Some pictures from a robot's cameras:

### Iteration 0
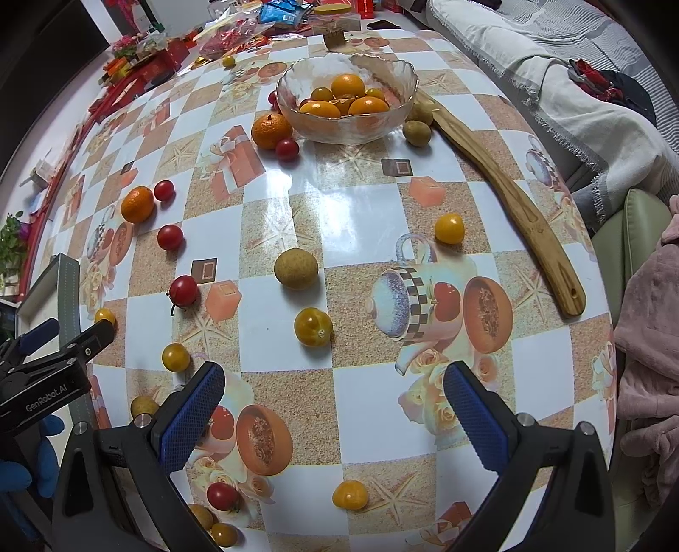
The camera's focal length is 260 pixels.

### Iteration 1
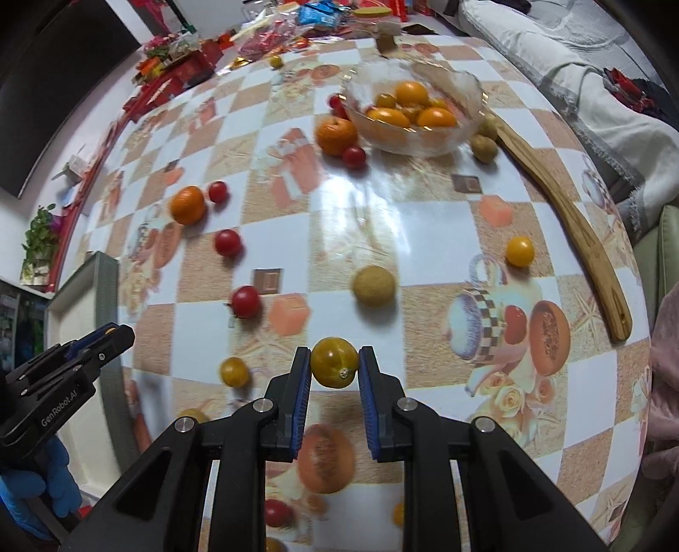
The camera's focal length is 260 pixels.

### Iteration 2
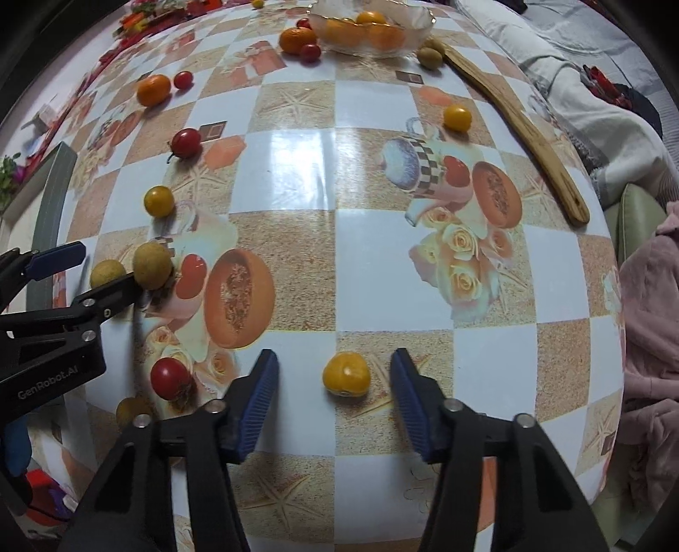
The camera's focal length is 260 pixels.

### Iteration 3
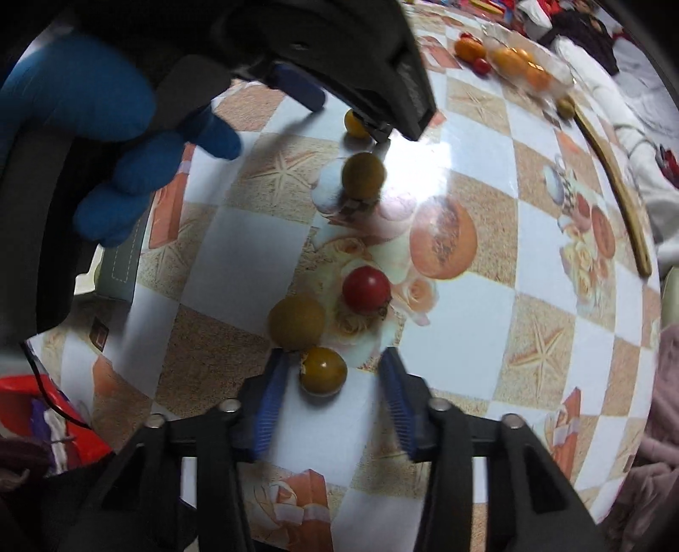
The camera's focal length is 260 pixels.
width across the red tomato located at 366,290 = 2.3 cm
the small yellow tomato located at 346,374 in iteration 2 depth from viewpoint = 10.7 cm
